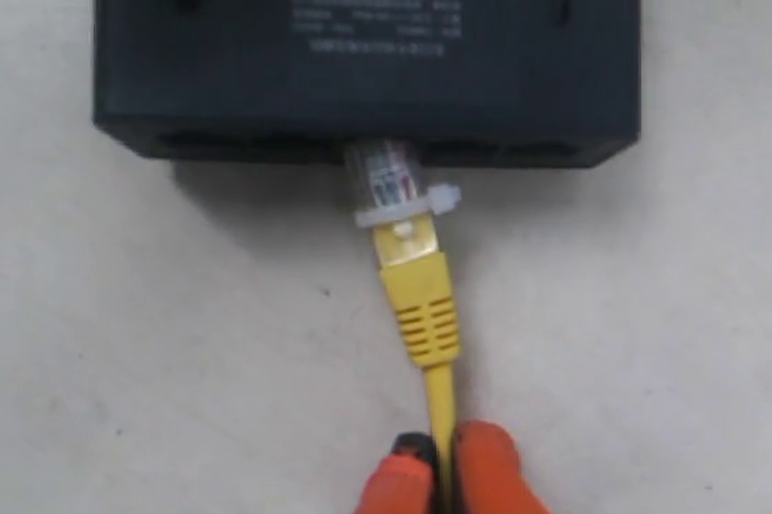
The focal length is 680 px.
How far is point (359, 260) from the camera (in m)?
0.132
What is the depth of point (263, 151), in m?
0.116
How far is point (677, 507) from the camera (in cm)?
14.7
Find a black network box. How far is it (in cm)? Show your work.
Location: (365, 70)
Endpoints: (92, 84), (640, 84)
Size in the image = 640 - 92 = 548 px
Actual size ≈ 8.0 cm
Distance = focal length × actual size / size in the image = 680 × 8.0 / 548 = 9.9 cm
